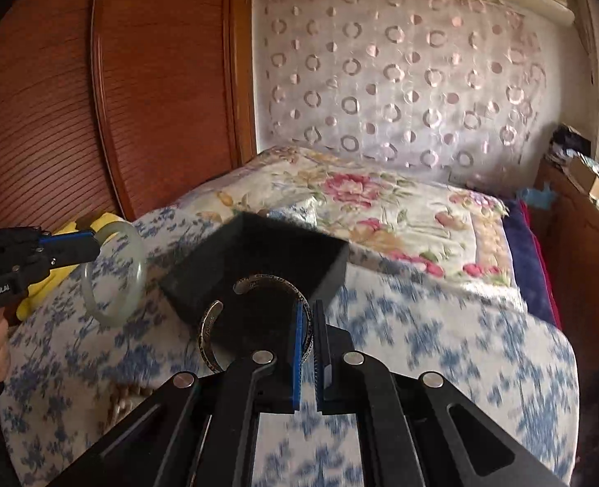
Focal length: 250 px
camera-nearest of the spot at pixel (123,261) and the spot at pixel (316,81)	The spot at pixel (123,261)
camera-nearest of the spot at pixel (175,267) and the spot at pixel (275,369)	The spot at pixel (275,369)
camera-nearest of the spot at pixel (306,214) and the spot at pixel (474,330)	The spot at pixel (474,330)
